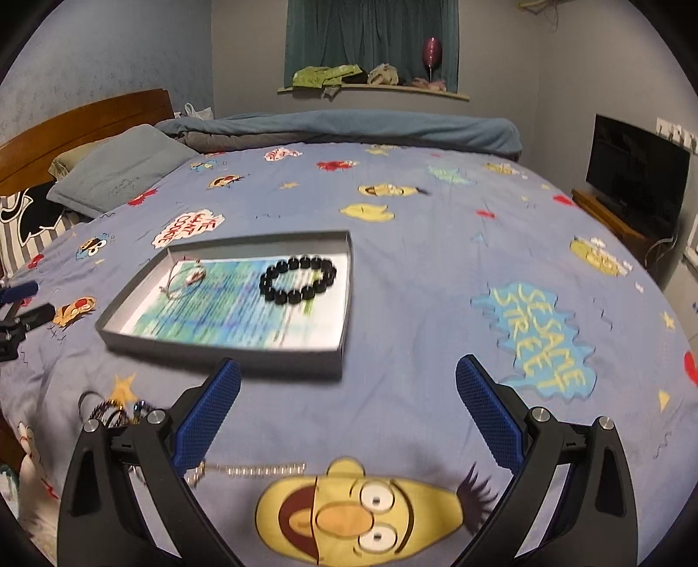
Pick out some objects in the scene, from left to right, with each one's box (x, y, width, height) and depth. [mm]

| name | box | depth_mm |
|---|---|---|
| gray shallow box | [95, 231, 258, 147] | 193 |
| folded blue blanket | [156, 109, 366, 48] | 906 |
| black bead bracelet | [259, 256, 78, 49] | 278 |
| yellow-green cloth | [292, 65, 70, 23] | 1725 |

